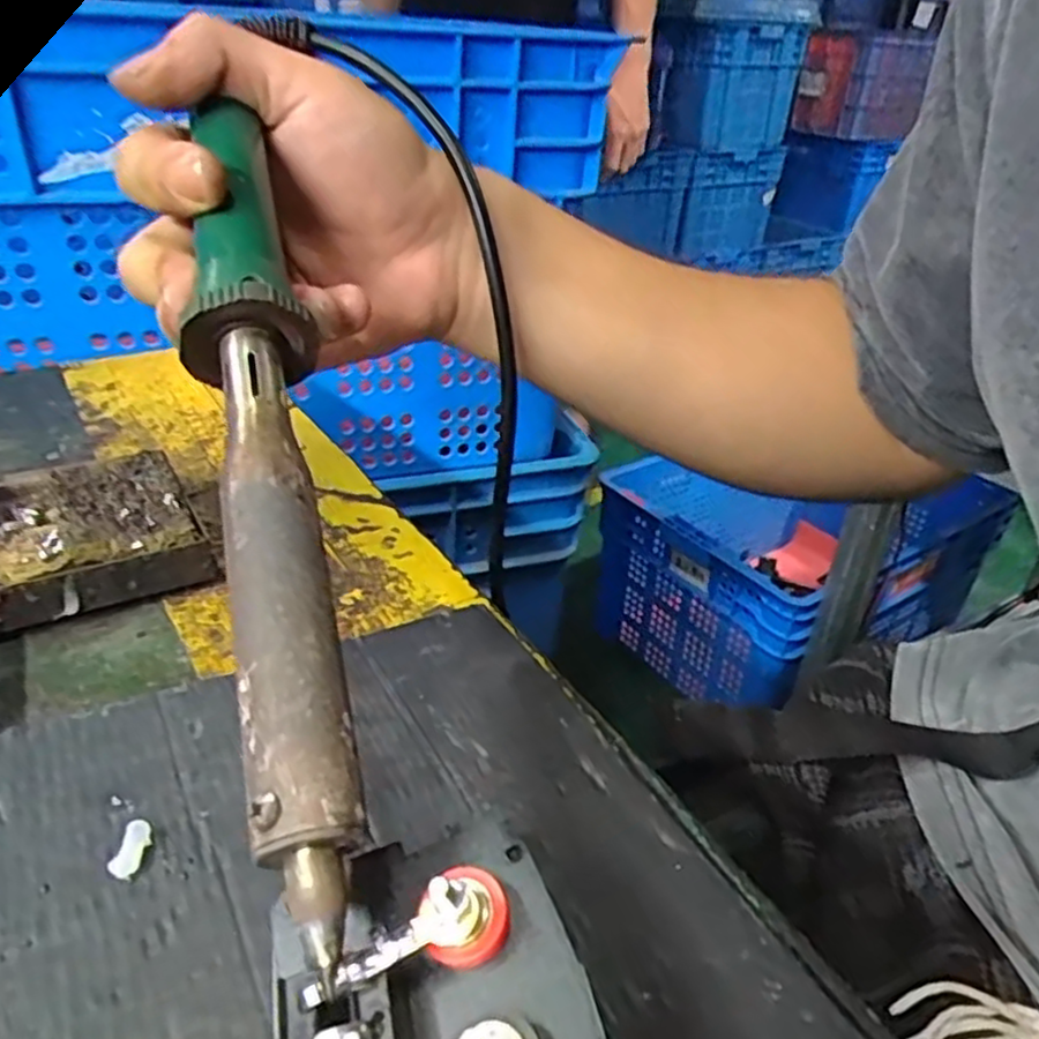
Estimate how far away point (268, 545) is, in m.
0.175
